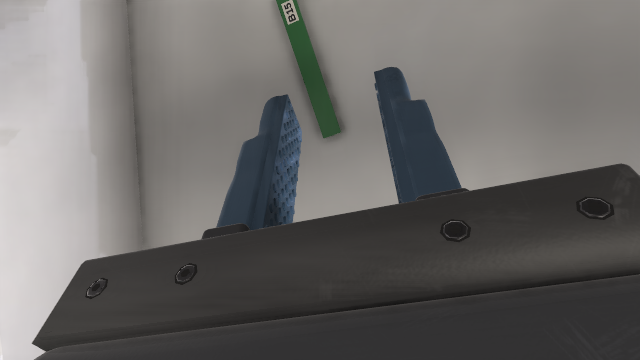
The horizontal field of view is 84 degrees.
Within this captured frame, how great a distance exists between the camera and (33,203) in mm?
192

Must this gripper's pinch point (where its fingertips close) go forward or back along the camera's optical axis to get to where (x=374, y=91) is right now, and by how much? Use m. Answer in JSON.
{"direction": "forward", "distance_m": 0.087}

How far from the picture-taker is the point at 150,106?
0.265 meters

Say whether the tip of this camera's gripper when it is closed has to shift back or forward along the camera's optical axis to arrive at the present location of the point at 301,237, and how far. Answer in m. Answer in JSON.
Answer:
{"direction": "back", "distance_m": 0.082}

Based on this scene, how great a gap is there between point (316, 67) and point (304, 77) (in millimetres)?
10

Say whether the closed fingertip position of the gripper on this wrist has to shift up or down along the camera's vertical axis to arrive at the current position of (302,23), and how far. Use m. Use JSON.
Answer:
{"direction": "up", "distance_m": 0.071}

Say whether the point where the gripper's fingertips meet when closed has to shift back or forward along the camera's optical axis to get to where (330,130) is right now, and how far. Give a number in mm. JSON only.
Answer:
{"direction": "forward", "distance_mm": 92}

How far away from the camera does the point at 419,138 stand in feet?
0.325

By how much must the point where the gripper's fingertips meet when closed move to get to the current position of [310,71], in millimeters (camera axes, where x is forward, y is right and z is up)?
(89, -13, 41)

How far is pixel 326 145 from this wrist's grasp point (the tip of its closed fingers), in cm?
9.8

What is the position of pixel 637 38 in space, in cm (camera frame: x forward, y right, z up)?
(20.7, 18.6, 8.3)

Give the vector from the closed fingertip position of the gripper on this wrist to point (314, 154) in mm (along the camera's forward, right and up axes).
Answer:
(100, -10, -14)

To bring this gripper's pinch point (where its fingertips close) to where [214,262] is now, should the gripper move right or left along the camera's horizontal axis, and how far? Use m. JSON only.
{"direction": "left", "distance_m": 0.027}

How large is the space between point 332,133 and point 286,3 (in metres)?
0.091

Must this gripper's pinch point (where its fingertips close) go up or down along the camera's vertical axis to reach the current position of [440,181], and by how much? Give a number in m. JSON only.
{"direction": "down", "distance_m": 0.033}

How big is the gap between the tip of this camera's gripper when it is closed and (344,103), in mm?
94

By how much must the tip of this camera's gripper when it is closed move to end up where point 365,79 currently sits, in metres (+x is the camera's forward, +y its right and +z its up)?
(0.087, 0.024, 0.035)

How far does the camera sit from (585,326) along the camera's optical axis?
4.3 centimetres

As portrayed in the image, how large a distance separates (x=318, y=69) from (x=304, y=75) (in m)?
0.010

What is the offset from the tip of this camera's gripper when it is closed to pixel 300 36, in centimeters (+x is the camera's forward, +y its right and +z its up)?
(8.6, -2.0, 6.3)
